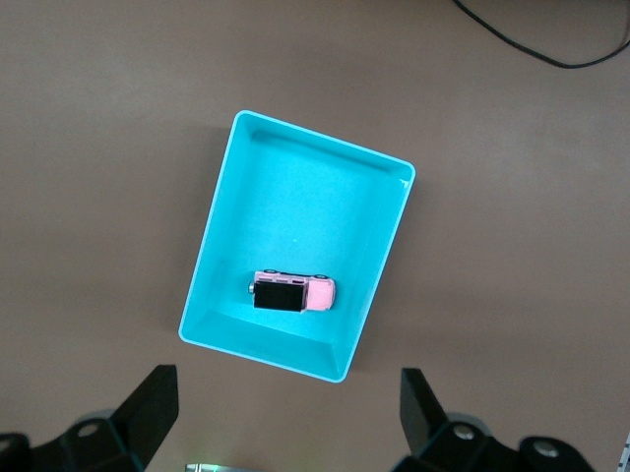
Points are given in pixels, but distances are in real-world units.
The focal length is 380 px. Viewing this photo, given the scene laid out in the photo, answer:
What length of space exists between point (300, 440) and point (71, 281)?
0.46 metres

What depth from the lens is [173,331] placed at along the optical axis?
61.4 cm

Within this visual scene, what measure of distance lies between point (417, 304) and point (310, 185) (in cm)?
25.4

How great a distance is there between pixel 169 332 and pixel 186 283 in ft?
0.29

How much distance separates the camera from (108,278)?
59.1 centimetres

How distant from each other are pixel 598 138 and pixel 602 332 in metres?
0.32

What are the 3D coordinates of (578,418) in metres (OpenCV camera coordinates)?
(0.451, 0.313, 0.652)

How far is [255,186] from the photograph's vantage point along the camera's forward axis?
1.897 feet

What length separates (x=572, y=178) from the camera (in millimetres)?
586

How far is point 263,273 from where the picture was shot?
1.906 ft

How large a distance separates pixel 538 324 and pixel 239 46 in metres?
0.64

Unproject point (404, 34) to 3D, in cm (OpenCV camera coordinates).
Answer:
(12.4, -29.0, 54.1)

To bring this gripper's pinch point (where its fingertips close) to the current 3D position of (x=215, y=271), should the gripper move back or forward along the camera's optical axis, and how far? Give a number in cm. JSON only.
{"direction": "forward", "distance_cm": 41.8}

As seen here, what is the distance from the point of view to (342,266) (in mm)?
604

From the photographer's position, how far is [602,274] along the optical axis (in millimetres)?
611

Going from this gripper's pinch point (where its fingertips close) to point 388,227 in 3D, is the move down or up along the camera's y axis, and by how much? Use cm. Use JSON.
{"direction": "up", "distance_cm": 7.3}

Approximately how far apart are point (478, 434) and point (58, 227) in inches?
25.51

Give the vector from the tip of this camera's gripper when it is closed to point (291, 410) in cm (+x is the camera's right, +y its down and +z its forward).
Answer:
(-3.2, 23.1, 47.4)

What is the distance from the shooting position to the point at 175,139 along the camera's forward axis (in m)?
0.56

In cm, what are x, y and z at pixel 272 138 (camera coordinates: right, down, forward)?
(-6.7, -14.8, 56.7)

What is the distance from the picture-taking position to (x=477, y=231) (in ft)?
1.93

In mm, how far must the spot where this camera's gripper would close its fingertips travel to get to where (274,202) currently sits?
440
